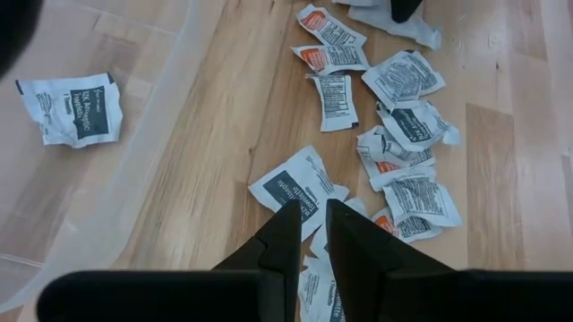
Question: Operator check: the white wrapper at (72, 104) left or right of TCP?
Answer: left

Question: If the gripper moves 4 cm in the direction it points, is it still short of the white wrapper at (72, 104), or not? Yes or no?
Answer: Yes.

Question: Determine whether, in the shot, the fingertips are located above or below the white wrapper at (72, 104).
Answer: Below.

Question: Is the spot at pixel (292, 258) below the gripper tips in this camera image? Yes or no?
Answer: Yes.

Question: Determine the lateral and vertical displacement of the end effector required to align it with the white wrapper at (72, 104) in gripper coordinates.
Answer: Left by 14.8 cm, then up by 2.9 cm.

